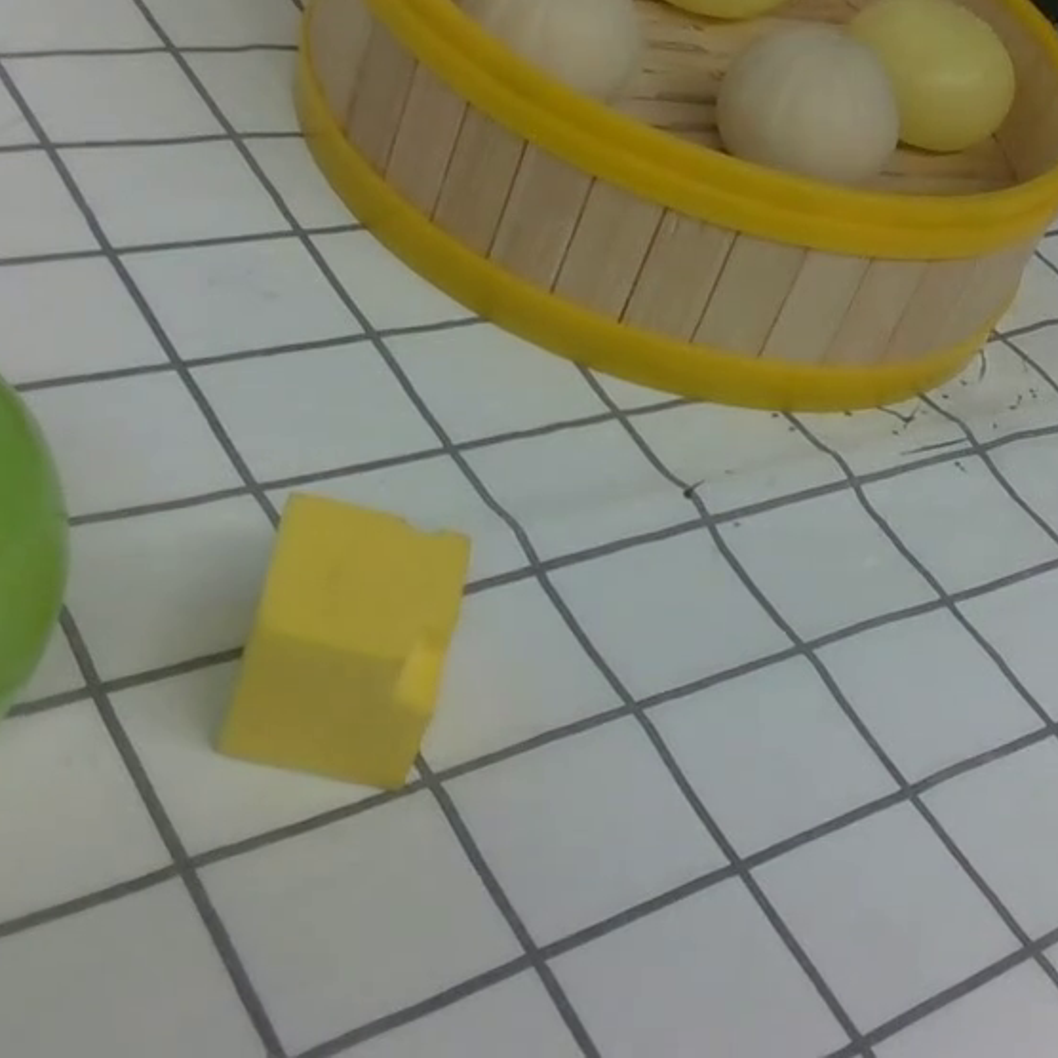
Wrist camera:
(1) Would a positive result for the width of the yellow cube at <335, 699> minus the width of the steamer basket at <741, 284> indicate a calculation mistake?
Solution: yes
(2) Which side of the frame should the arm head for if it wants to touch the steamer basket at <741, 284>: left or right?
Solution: right
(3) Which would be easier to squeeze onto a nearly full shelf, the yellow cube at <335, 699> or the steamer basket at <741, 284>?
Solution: the yellow cube
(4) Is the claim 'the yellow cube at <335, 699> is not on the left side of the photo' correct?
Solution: no
